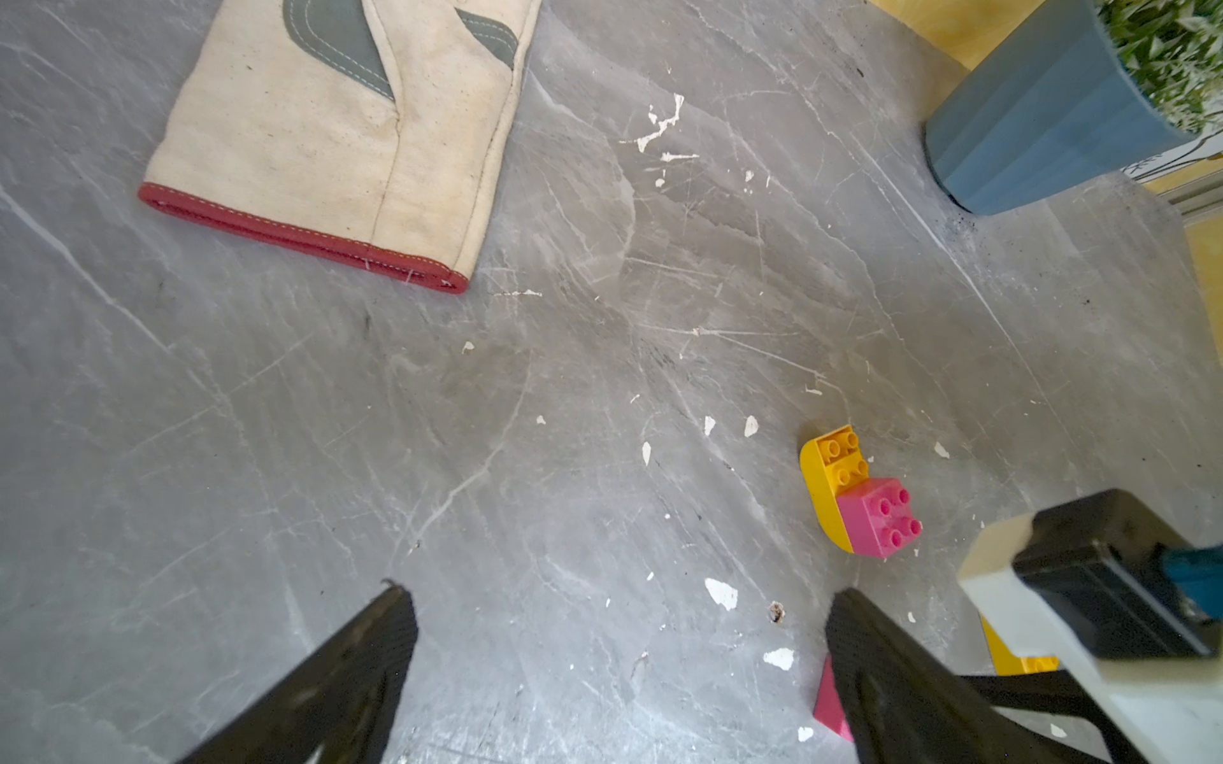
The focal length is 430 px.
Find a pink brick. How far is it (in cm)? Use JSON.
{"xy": [881, 526], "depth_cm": 23.1}
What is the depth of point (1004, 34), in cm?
45.0
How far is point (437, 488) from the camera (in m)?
0.194
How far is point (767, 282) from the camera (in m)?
0.292
